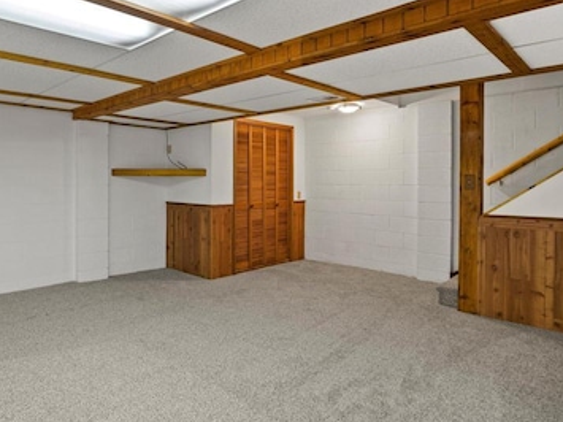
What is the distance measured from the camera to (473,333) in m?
3.65

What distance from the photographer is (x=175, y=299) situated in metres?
4.27

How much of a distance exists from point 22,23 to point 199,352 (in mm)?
2449

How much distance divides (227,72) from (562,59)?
90.2 inches

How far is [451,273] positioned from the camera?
5.43 m

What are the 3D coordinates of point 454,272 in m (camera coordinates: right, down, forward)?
(2.06, 0.71, 5.53)

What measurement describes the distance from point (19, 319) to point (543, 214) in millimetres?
4669

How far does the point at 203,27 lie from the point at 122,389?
7.15 ft

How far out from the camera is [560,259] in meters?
3.77

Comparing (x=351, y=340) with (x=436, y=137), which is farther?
(x=436, y=137)

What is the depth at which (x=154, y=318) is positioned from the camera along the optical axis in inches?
144

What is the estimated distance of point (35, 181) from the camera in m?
4.29

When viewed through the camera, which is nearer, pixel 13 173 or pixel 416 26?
pixel 416 26

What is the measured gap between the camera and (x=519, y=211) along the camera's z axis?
392cm

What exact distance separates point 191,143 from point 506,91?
12.5ft

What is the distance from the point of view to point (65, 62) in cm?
252

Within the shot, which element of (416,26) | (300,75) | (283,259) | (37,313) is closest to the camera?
(416,26)

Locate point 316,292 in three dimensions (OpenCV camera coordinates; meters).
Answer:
(0.33, 0.88, 4.71)

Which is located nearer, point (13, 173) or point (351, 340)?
point (351, 340)

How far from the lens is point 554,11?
207 cm

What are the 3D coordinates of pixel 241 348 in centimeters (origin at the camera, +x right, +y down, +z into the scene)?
(-34, 102, 312)

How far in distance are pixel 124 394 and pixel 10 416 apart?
61 cm

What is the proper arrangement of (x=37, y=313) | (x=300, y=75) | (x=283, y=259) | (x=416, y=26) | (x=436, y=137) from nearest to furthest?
(x=416, y=26) < (x=300, y=75) < (x=37, y=313) < (x=436, y=137) < (x=283, y=259)
